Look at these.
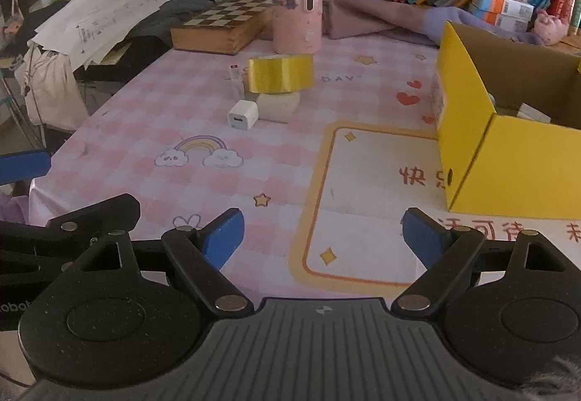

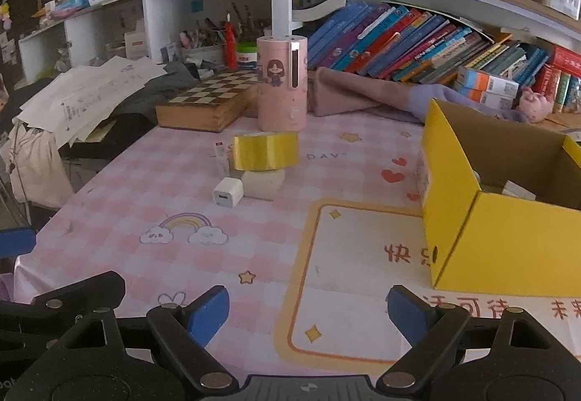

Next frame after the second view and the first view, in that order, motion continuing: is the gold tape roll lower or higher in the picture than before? Higher
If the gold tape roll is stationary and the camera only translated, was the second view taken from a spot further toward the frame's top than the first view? Yes
